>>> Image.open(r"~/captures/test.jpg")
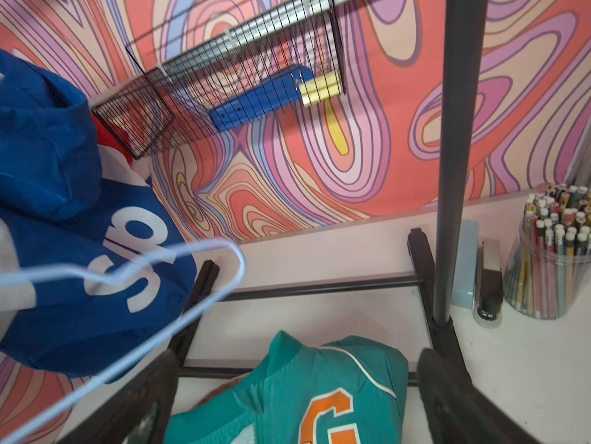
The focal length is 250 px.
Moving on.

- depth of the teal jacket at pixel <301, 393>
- around 9.9 inches
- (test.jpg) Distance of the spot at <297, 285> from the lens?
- around 23.6 inches
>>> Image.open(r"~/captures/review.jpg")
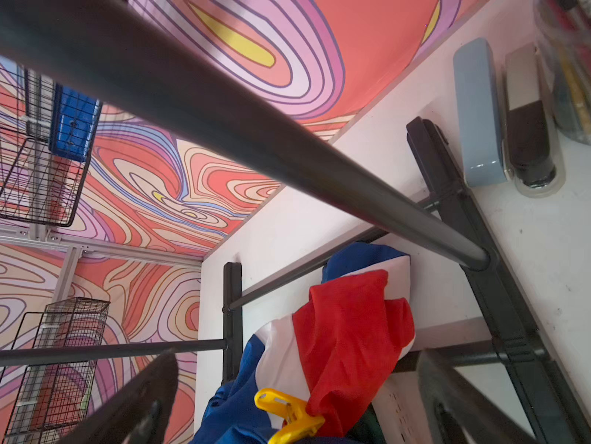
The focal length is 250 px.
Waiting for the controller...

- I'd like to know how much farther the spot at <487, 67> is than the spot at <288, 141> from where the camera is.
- around 7.0 inches
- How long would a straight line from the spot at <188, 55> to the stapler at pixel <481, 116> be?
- around 12.2 inches
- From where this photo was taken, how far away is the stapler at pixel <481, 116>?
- around 10.4 inches
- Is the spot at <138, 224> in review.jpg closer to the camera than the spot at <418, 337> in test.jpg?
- no
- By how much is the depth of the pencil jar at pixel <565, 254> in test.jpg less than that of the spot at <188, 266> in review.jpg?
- 25.6 inches
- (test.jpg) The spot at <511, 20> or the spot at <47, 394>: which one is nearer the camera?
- the spot at <511, 20>
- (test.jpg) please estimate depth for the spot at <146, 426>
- around 3.0 inches
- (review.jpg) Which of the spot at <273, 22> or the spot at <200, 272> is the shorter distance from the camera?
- the spot at <273, 22>
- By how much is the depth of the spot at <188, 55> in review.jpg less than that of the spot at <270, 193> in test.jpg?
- 24.2 inches
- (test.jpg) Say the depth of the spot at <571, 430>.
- around 12.0 inches
